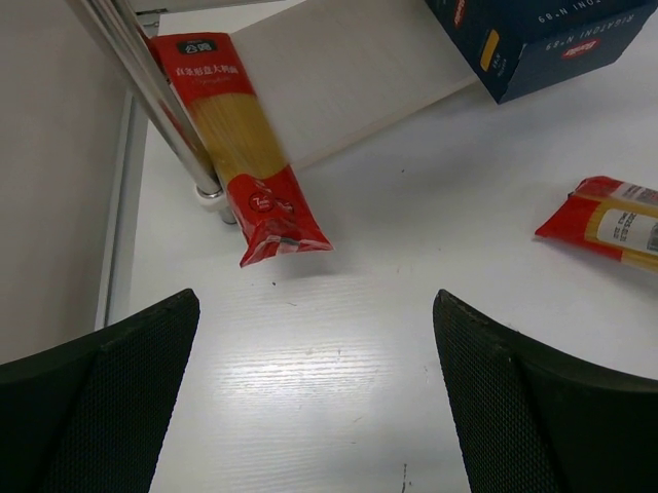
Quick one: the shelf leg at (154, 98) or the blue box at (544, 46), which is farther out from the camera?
The blue box
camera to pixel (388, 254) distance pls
Approximately 16.8 in
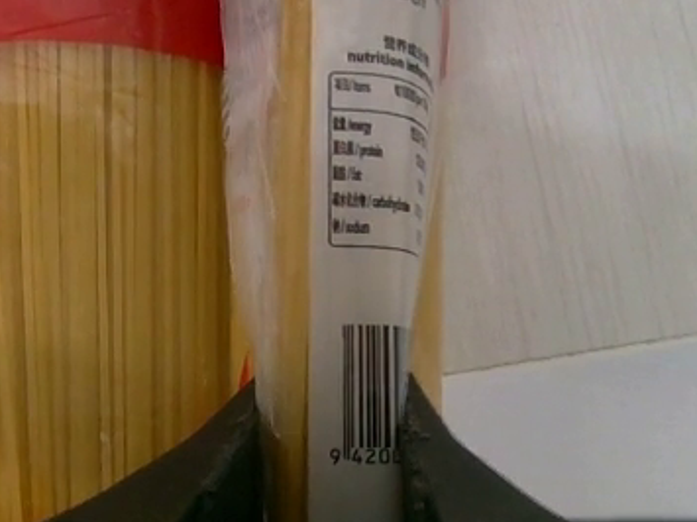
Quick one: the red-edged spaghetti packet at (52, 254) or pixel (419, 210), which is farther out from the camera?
The red-edged spaghetti packet at (52, 254)
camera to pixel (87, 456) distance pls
Approximately 6.0 in
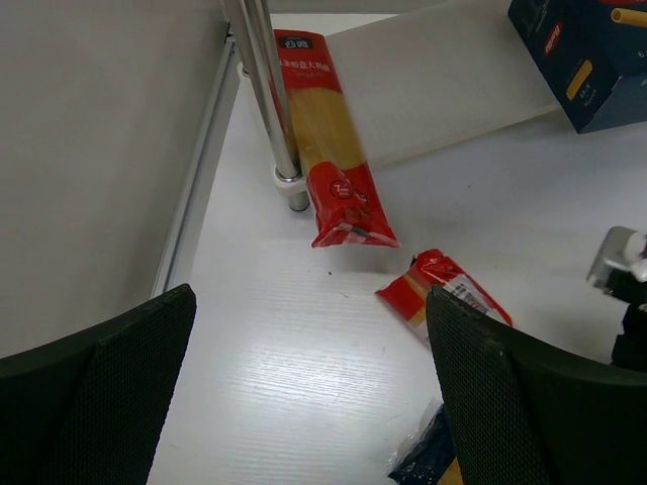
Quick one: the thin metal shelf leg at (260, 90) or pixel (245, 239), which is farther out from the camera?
Pixel (245, 239)
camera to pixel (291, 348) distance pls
Approximately 15.8 in
